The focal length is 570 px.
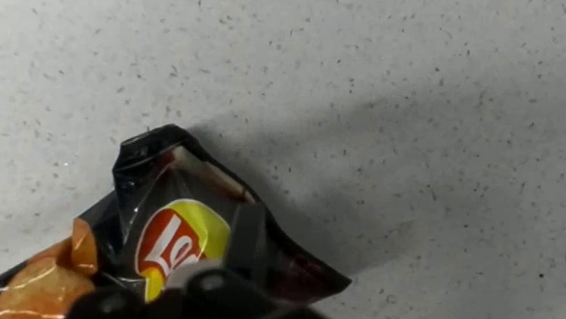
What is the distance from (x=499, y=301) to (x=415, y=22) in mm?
169

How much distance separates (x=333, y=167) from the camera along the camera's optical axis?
0.298 metres

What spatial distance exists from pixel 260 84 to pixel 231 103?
0.018 m

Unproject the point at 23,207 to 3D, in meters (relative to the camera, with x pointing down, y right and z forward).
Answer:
(0.024, -0.128, 0.288)

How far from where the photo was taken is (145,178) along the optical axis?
25.7 cm

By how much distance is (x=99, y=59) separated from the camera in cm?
27.5

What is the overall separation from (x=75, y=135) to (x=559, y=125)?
0.836 feet

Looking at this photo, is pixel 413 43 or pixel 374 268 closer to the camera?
pixel 413 43

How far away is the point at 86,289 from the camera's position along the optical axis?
25.9cm

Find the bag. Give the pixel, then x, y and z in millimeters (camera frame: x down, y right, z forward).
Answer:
[43, 305], at (64, -105, 255)

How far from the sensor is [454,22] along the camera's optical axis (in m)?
0.287

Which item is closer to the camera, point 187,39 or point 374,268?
point 187,39

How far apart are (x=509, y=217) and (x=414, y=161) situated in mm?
67

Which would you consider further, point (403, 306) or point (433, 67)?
point (403, 306)

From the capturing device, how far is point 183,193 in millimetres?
252

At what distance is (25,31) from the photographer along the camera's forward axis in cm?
27.0

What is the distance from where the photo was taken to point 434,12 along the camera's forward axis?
285mm

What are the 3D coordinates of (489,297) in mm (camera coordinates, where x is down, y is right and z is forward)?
(81, 121, 325)
